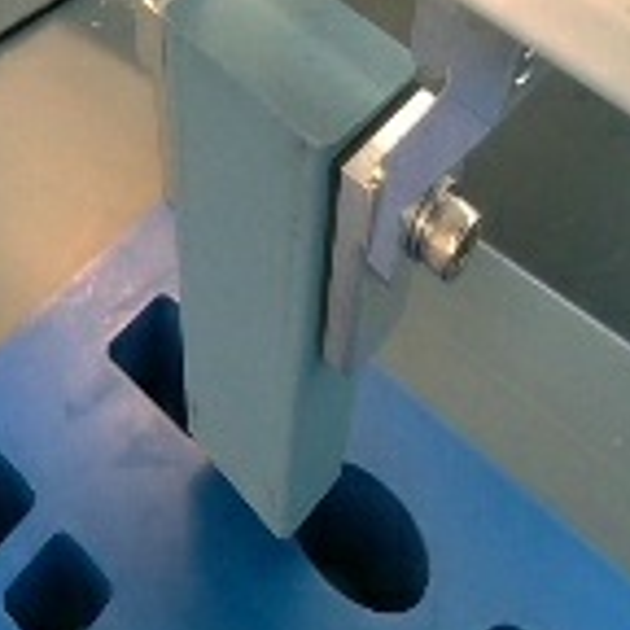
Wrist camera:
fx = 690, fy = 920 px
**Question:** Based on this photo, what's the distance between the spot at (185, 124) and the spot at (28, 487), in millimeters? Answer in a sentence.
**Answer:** The distance from the spot at (185, 124) to the spot at (28, 487) is 109 millimeters.

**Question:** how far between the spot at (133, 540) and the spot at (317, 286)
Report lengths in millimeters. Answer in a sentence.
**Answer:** The segment joining the spot at (133, 540) and the spot at (317, 286) has a length of 94 millimeters.

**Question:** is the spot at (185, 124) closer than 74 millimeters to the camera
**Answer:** No.

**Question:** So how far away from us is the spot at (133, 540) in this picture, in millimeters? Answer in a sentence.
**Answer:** As far as I can tell, the spot at (133, 540) is 187 millimeters from the camera.

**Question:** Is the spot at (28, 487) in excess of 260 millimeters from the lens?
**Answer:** No.

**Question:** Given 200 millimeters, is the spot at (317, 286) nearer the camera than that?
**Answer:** Yes.

